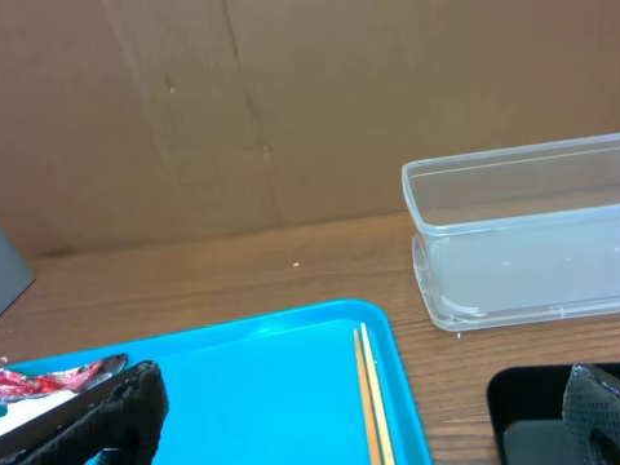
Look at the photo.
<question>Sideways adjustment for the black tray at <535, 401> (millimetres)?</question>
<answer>Right 114mm.</answer>
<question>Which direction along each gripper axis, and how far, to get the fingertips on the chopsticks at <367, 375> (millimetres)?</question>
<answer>Right 2mm, down 178mm, forward 191mm.</answer>
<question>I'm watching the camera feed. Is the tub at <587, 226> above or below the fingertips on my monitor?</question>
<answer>Above.</answer>
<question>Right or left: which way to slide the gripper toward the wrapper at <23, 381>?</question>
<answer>Left.</answer>
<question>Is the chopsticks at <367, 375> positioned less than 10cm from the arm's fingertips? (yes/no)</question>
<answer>No.</answer>
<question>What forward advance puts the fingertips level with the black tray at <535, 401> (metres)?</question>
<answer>0.135m.</answer>
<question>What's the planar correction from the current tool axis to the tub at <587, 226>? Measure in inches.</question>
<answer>Right 7.0in, down 2.5in.</answer>
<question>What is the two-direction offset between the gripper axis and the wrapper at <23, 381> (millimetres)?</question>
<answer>Left 304mm, down 204mm.</answer>
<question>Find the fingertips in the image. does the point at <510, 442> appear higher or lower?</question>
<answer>Lower.</answer>
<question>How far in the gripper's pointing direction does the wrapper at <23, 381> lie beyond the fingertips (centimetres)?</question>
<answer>20.6cm.</answer>
